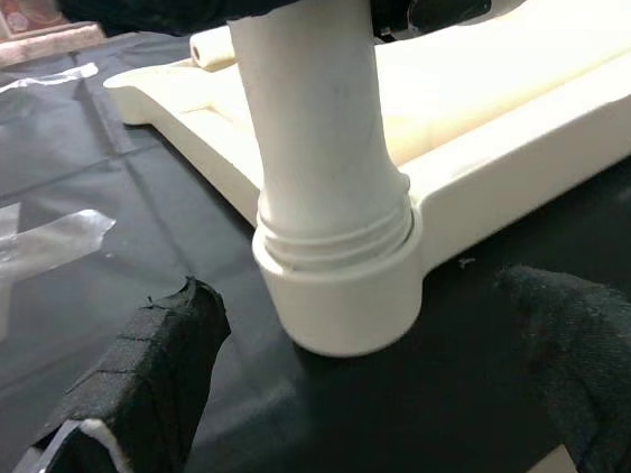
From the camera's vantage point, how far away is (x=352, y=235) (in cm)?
12.5

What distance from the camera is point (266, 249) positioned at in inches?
5.69

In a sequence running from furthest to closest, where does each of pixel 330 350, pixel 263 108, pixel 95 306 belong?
pixel 95 306 → pixel 330 350 → pixel 263 108

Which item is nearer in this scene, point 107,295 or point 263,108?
point 263,108

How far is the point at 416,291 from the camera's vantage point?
152mm

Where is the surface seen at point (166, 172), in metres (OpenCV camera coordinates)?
(-0.103, -0.044, 0.320)

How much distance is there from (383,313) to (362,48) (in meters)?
0.079

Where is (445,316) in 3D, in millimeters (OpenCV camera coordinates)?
(48, 30, 167)

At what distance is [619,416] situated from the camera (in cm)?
6.5

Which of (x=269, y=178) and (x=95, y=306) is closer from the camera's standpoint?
(x=269, y=178)

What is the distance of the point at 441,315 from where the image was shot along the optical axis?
16.8 cm

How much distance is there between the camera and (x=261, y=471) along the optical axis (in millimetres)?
145

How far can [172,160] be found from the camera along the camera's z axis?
335mm

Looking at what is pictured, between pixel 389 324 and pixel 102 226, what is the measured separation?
19.5cm

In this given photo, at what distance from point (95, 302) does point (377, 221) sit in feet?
0.492

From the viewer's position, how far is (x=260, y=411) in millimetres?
150

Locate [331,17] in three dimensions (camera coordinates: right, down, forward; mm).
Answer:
(3, -47, 99)

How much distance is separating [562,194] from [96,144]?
0.353 metres

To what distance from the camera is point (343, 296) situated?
135 mm

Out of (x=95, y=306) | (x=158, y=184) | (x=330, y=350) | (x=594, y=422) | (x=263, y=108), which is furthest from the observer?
(x=158, y=184)

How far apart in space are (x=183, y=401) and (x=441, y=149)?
11.9 centimetres

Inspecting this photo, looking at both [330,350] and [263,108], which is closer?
[263,108]

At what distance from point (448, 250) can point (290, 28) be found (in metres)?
0.094
